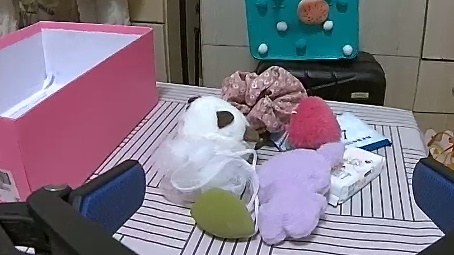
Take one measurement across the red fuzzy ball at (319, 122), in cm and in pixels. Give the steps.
Actual size ≈ 5.2 cm
Endpoints: (289, 122), (337, 122)
Size in pixels = 337 − 289 = 48 px
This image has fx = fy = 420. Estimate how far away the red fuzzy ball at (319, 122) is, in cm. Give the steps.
Distance = focal length × actual size ÷ size in pixels = 420 × 5.2 ÷ 48 = 45.5 cm
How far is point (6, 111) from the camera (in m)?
0.487
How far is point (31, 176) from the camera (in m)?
0.294
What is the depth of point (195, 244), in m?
0.315
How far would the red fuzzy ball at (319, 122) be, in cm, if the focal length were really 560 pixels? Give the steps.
Distance = focal length × actual size ÷ size in pixels = 560 × 5.2 ÷ 48 = 60.7 cm
